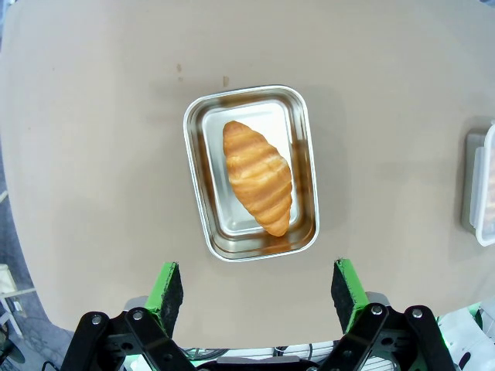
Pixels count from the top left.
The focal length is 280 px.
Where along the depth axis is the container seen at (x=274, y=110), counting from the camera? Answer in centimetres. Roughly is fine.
32

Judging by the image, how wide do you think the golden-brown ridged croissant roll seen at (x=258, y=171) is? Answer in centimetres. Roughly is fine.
7

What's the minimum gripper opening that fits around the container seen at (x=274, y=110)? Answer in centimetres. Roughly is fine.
14

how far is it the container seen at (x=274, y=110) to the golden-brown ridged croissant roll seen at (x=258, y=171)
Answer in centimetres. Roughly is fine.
8

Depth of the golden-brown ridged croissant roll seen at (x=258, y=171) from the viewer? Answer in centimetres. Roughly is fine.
30

